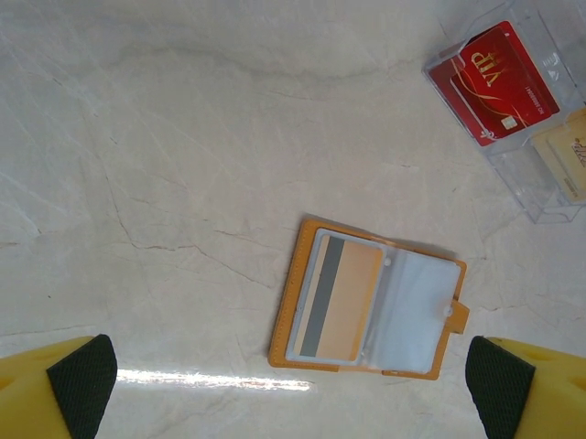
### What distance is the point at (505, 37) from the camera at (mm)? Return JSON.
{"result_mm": 245}

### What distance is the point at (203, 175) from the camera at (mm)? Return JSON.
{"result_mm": 222}

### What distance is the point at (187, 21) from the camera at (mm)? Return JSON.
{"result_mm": 211}

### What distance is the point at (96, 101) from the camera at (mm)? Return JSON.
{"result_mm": 196}

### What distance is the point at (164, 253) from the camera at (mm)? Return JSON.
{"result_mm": 217}

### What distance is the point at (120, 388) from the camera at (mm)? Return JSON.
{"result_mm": 212}

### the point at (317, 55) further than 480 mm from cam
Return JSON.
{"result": false}

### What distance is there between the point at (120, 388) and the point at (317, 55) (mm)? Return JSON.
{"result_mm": 247}

